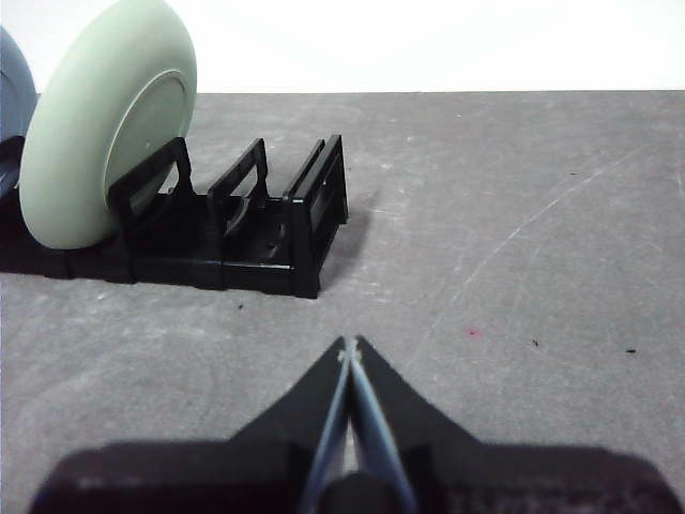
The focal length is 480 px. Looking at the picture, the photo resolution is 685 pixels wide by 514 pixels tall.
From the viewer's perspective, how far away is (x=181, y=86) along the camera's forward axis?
1.225ft

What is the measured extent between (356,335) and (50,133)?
21.4 cm

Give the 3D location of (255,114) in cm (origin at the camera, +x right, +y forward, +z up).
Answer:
(-13.9, 70.2, 20.6)

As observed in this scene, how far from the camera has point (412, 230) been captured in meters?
0.41

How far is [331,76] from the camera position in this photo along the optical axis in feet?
2.51

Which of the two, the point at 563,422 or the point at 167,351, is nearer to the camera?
the point at 563,422

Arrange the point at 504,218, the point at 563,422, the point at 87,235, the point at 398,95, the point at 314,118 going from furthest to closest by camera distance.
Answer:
1. the point at 398,95
2. the point at 314,118
3. the point at 504,218
4. the point at 87,235
5. the point at 563,422

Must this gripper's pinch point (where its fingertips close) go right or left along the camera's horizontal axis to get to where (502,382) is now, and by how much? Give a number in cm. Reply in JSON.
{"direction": "right", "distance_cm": 8.5}

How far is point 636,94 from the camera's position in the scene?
0.66 m

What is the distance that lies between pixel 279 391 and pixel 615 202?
0.33 meters

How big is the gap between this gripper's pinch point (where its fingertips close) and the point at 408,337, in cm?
17.6

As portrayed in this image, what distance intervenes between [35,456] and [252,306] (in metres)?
0.15

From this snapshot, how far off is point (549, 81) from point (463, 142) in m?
0.24

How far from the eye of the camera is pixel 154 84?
32.9cm

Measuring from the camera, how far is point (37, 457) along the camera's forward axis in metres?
0.25

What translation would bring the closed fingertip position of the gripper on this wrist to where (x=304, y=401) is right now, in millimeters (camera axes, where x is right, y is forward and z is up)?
(-9, -42, -2)

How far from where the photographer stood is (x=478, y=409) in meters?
0.26

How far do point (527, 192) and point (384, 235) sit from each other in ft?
0.49

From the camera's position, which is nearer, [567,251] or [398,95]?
[567,251]

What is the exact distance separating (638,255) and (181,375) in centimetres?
33.0

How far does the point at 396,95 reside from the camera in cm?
73.0

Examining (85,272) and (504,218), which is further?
(504,218)

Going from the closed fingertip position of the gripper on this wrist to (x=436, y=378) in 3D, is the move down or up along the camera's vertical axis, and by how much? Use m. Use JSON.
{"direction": "down", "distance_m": 0.044}

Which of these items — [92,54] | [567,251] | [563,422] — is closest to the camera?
[563,422]

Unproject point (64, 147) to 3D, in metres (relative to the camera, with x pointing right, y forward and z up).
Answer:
(-0.166, 0.281, 0.063)

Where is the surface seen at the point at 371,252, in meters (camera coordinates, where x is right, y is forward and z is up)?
(0.017, 0.388, 0.003)

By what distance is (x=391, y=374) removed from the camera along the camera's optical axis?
0.10m
